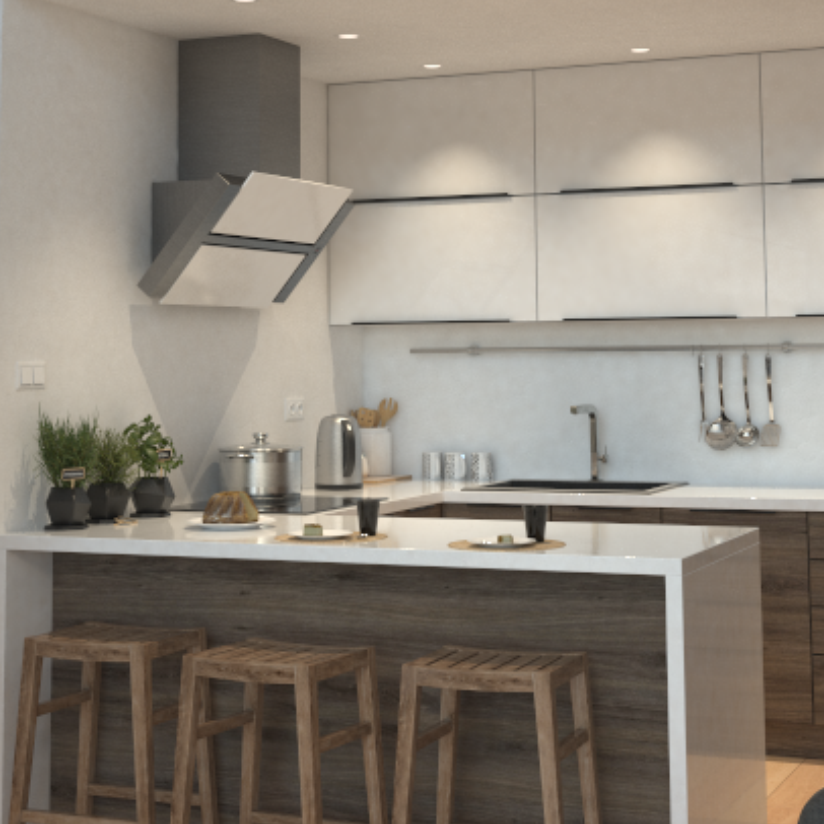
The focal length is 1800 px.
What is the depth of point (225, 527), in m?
5.155
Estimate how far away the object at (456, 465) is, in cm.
701.0
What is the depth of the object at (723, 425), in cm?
664.1
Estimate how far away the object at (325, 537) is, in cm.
484.8
